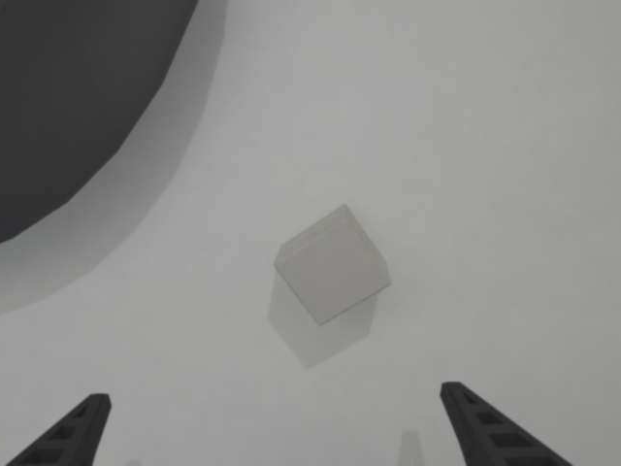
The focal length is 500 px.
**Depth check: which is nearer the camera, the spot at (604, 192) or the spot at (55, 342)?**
the spot at (604, 192)

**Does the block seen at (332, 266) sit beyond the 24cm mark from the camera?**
no

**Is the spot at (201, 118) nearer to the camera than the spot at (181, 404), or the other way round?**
the spot at (201, 118)

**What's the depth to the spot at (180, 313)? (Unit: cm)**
14.7cm

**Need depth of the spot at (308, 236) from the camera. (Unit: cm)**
12.7cm

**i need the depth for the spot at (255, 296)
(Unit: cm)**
14.4cm

